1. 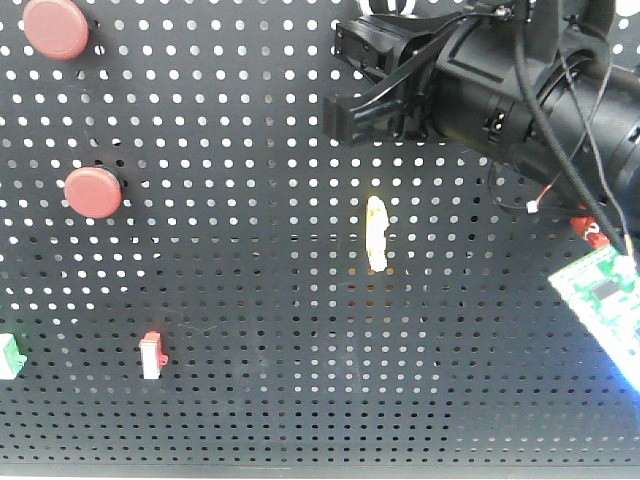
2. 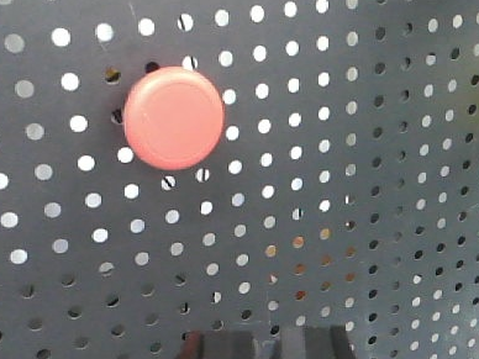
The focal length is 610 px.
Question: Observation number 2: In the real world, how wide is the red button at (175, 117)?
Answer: Looks like 39 millimetres.

